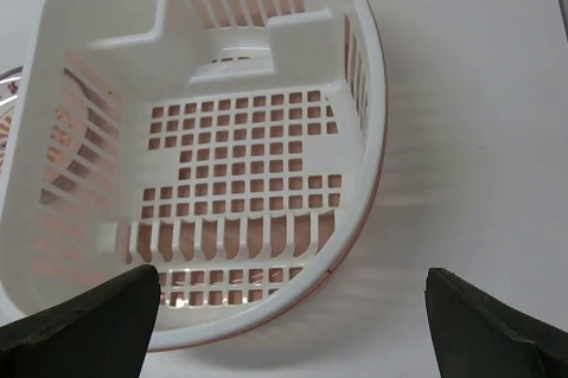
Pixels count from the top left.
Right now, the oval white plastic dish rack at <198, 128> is 44.4 centimetres from the gripper tips.
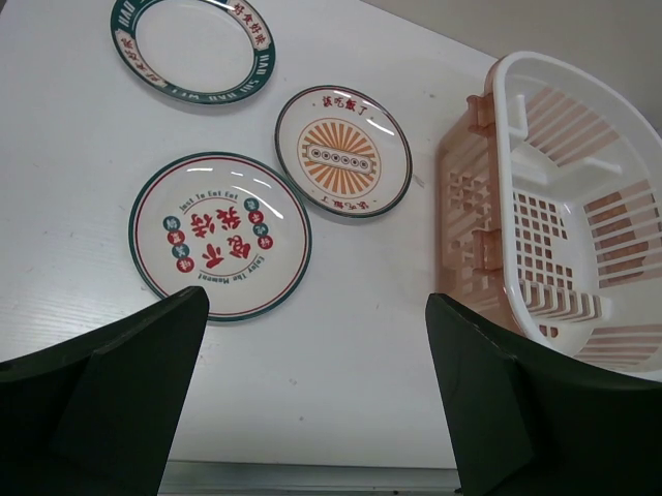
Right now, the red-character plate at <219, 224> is 34.5 centimetres from the gripper tips.
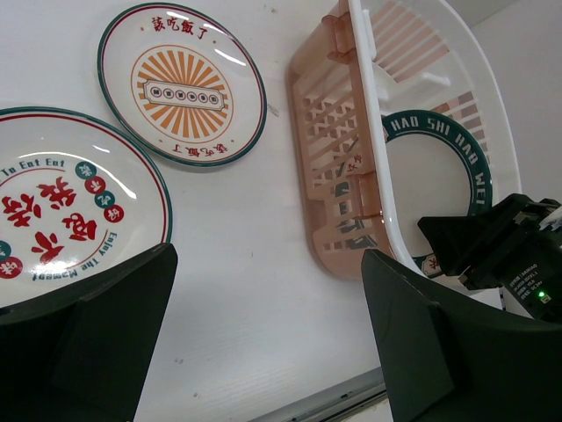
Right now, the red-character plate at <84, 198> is 25.5 centimetres from the gripper tips.
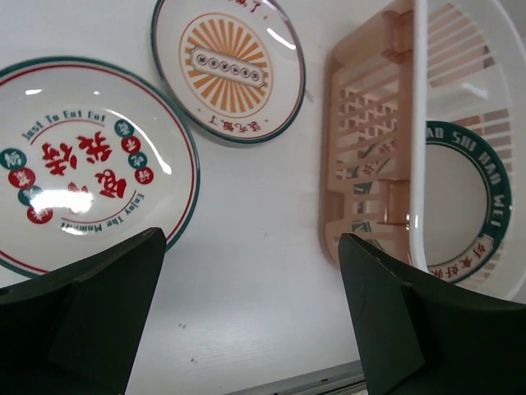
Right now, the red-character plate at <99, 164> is 21.6 centimetres from the gripper tips.
